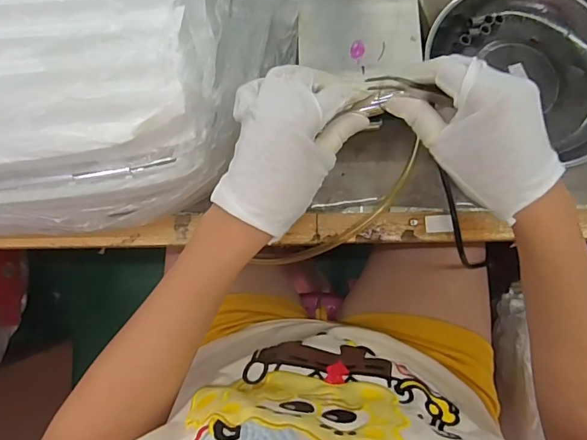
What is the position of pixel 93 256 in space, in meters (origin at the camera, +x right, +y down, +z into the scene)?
(-0.514, 0.086, 1.125)

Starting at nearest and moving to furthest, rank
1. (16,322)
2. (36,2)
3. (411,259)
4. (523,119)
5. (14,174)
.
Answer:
(523,119) → (36,2) → (14,174) → (411,259) → (16,322)

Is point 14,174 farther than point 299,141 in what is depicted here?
Yes

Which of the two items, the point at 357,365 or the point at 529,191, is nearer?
the point at 529,191

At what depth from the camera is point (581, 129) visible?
418 millimetres

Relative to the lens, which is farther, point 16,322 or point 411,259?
point 16,322

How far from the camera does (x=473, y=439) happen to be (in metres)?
0.334

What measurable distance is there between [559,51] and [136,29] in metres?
0.429

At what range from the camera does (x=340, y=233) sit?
1.350 feet

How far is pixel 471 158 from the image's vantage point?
289mm

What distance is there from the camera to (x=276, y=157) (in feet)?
0.953

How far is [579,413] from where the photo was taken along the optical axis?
34.1 cm

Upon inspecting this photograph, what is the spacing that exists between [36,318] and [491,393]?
1.014 m

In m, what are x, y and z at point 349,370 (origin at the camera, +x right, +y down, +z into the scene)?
(0.051, 0.135, 0.411)

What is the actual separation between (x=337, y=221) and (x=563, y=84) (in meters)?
0.288

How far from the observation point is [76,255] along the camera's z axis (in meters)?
1.112

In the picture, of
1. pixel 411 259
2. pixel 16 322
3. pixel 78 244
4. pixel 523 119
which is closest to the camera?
pixel 523 119

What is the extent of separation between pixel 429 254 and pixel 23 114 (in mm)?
434

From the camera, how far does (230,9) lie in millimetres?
340

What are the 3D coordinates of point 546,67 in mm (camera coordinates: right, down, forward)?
(271, -165, 438)

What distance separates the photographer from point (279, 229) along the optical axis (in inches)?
12.39

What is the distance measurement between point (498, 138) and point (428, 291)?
29.0 cm

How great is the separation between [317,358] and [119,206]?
0.763 feet
